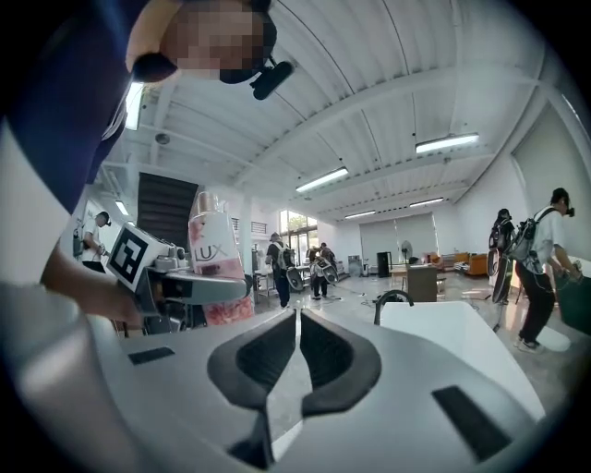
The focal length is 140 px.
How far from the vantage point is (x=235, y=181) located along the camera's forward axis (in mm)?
2750

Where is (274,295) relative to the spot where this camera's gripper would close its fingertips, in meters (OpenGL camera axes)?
(-0.576, -1.402, -3.403)

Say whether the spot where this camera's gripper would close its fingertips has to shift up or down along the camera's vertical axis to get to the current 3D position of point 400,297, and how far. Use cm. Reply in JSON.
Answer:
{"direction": "down", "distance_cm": 117.6}

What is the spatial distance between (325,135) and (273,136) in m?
0.817

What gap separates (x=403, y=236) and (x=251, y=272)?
545.1 cm

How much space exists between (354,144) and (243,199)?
2.595 meters

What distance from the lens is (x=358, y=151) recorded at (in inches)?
87.66

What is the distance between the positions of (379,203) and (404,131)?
3002mm

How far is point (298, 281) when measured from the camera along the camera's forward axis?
112.39 inches

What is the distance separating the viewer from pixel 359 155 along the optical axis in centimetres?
233.0

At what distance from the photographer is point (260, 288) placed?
3.524 meters

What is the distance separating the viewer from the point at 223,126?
1.533 metres

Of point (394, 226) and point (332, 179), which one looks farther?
point (394, 226)

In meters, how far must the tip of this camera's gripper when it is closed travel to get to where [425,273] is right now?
2.539

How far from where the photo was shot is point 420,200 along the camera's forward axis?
3.621 metres

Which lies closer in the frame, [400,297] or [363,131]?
[363,131]

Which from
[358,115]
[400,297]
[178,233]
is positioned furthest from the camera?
[178,233]

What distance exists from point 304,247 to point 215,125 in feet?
14.049

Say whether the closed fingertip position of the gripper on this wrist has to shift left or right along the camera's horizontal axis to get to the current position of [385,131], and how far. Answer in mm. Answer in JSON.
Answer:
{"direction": "right", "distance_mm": 1437}

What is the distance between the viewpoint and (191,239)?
163 mm

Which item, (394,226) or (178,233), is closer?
(178,233)

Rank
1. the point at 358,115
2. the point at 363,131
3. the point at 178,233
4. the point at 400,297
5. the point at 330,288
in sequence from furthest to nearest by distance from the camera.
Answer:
the point at 330,288 → the point at 178,233 → the point at 400,297 → the point at 363,131 → the point at 358,115

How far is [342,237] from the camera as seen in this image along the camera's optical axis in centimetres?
544.1

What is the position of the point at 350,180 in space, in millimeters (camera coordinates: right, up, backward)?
(1306, 1450, -3119)

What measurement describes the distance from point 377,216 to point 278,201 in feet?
12.699

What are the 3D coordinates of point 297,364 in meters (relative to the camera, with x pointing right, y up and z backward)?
(0.011, -1.351, -1.216)

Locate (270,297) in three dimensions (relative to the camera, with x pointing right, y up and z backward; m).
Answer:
(-0.682, -1.478, -3.374)
